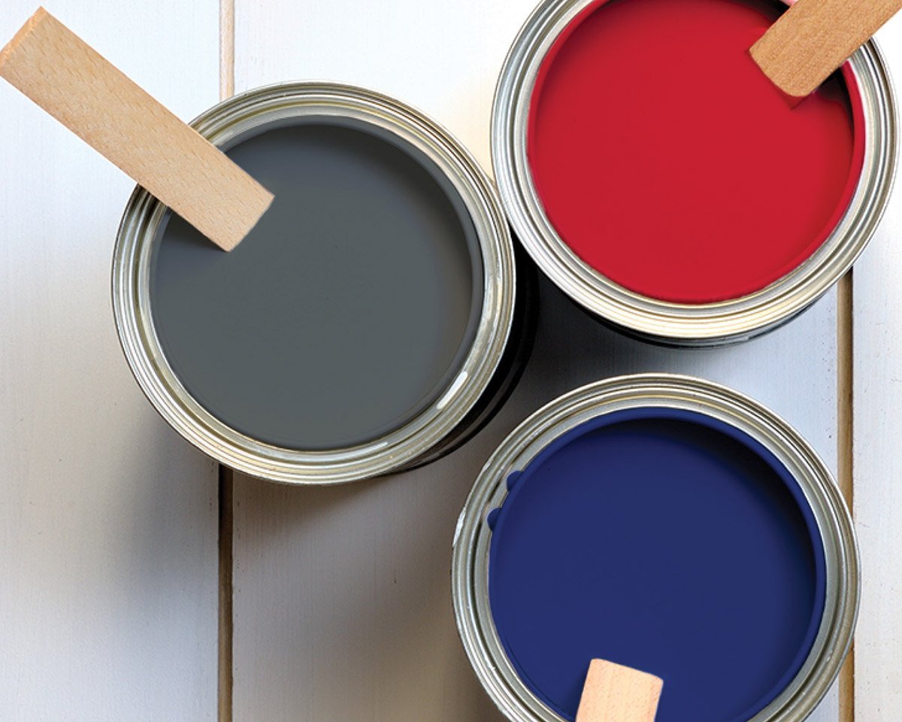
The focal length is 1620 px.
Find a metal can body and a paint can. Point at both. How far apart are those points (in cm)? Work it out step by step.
Metal can body: at (470, 374), depth ≈ 45.3 cm
Paint can: at (343, 292), depth ≈ 46.2 cm
Offset in the image plane ≈ 4.3 cm
Depth offset = 46.2 - 45.3 = 0.9 cm
Total distance = sqrt(offset in the image plane^2 + depth offset^2) = sqrt(4.3^2 + 0.9^2) = 4.4 cm
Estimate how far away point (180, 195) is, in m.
0.453
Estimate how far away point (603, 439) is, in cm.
46.0
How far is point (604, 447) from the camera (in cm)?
46.0
